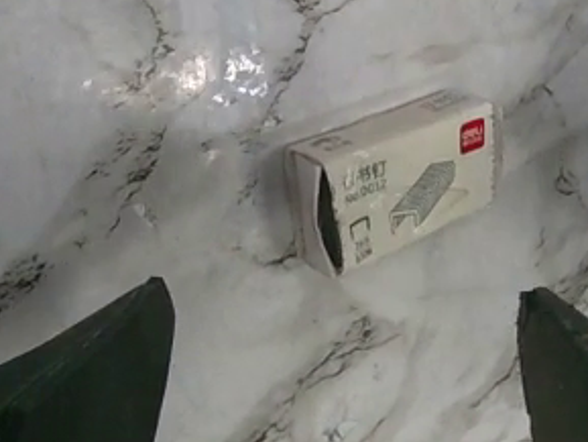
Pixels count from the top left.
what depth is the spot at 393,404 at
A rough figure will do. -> Around 0.24 m.
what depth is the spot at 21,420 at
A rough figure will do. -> Around 0.09 m.
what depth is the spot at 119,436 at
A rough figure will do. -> Around 0.12 m.
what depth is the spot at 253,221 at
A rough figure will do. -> Around 0.19 m.
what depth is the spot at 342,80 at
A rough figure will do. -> Around 0.19 m.
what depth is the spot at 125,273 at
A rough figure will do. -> Around 0.17 m.
